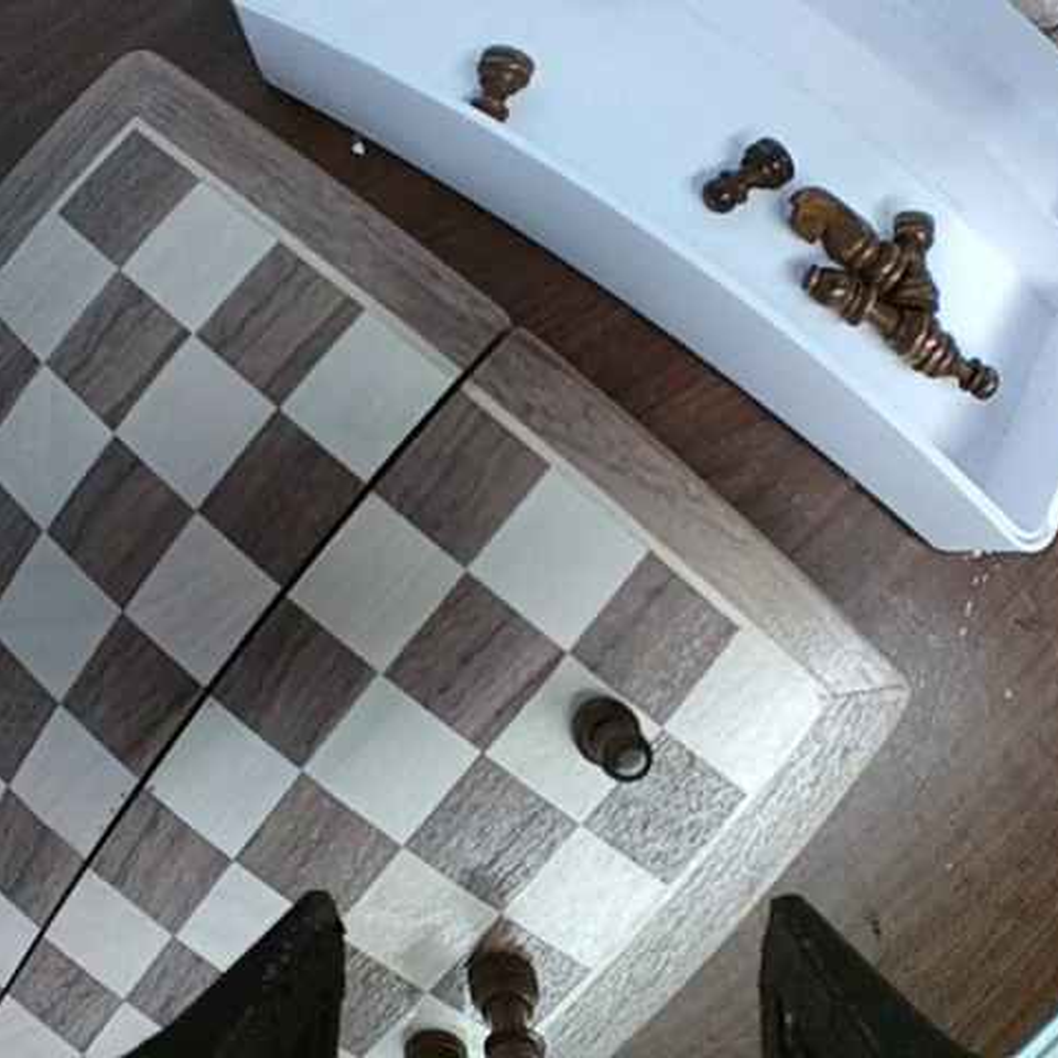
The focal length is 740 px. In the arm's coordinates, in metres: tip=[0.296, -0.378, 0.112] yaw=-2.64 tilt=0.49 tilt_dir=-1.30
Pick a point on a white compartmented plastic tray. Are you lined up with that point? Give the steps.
White compartmented plastic tray: pixel (618, 133)
Going straight down, the gripper lands at: (514, 792)
Gap right in the image ≈ 0.029 m
Gap up in the image ≈ 0.180 m
Image right, in the arm's axes = (cos(yaw), sin(yaw)) = (cos(-2.64), sin(-2.64)) = (-0.877, -0.481)
Image up, in the arm's axes = (-sin(yaw), cos(yaw)) = (0.481, -0.877)
Move = gap right · image right + gap up · image up = 0.029 · (-0.877, -0.481) + 0.180 · (0.481, -0.877) = (0.061, -0.172) m
New position = tip + move = (0.296, -0.378) + (0.061, -0.172) = (0.357, -0.550) m
Distance to move = √(0.061² + (-0.172)²) = 0.182 m
Lined up (within 0.02 m)? 0.182 ≥ 0.02, so no
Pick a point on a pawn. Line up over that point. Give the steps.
Pawn: pixel (505, 67)
Going straight down, the gripper lands at: (514, 792)
Gap right in the image ≈ -0.005 m
Gap up in the image ≈ 0.193 m
Image right, in the arm's axes = (cos(yaw), sin(yaw)) = (cos(-2.64), sin(-2.64)) = (-0.877, -0.481)
Image up, in the arm's axes = (-sin(yaw), cos(yaw)) = (0.481, -0.877)
Move = gap right · image right + gap up · image up = -0.005 · (-0.877, -0.481) + 0.193 · (0.481, -0.877) = (0.097, -0.167) m
New position = tip + move = (0.296, -0.378) + (0.097, -0.167) = (0.393, -0.545) m
Distance to move = √(0.097² + (-0.167)²) = 0.193 m
Lined up to begin with (within 0.02 m)? 0.193 ≥ 0.02, so no
